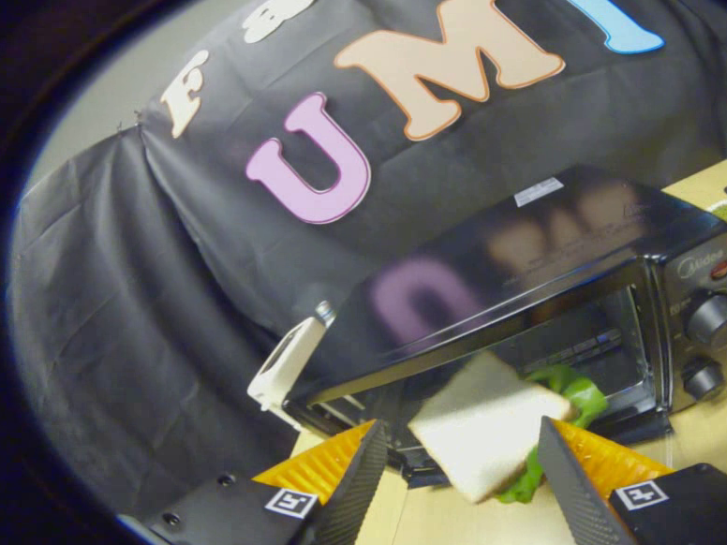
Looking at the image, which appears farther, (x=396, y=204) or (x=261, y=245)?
(x=261, y=245)

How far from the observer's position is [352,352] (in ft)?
0.715

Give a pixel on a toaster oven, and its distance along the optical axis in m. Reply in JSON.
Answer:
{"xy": [569, 272], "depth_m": 0.121}

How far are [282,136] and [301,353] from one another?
1.810 ft

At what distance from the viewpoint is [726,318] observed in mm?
64

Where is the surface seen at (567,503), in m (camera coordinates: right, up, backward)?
(0.064, -0.096, -0.061)

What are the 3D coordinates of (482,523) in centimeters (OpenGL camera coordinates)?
(8.2, -26.6, -17.4)

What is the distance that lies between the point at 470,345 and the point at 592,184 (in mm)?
192

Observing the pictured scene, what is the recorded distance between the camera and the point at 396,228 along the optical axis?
2.229 feet

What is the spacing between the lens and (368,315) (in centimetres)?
26.7

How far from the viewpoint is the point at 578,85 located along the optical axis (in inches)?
14.62

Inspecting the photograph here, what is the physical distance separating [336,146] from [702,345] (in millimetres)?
697

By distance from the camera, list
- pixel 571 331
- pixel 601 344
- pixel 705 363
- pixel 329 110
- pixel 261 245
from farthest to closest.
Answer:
pixel 261 245, pixel 329 110, pixel 571 331, pixel 601 344, pixel 705 363

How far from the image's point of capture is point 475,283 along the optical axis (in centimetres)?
17.8

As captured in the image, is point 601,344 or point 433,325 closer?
point 433,325

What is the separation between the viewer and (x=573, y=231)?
14.9 cm

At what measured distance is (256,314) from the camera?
0.891 metres

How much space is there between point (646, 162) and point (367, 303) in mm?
620
